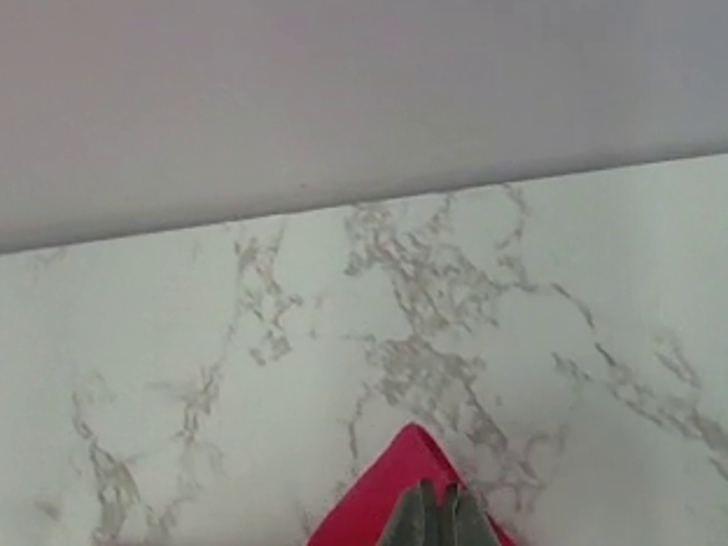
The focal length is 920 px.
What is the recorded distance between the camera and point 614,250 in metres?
0.256

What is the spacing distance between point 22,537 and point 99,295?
7.8 centimetres

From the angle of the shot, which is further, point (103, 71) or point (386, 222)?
point (386, 222)

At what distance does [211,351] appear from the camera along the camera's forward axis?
0.280m

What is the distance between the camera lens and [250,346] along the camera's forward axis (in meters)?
0.277

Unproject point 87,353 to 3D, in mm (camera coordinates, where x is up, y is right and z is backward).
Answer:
(-26, -86, -292)

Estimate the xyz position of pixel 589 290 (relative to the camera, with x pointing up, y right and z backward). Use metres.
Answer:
(-0.005, 0.063, -0.253)

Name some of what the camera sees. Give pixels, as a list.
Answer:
- shirt (414,465)

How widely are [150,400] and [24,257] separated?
7.3 cm

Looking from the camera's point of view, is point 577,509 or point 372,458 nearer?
point 577,509

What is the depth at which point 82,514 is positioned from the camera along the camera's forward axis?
270mm

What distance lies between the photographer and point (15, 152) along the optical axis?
27.2cm

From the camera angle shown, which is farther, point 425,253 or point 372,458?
point 425,253

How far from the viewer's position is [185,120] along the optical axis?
25.7 cm

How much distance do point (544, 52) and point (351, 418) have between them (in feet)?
0.364

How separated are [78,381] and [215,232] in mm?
63

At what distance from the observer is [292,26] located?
223mm

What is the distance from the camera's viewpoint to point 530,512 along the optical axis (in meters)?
0.233
